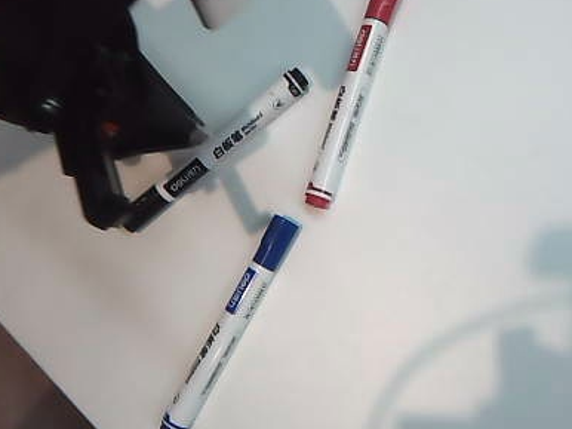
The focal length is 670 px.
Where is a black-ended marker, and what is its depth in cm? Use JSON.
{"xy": [217, 150], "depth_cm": 40.8}
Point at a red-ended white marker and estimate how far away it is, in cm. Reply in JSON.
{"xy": [371, 39], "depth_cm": 39.1}
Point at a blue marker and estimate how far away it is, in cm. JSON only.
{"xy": [282, 230], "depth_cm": 39.1}
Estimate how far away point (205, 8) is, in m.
0.268
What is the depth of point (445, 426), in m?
0.369
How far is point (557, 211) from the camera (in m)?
0.368
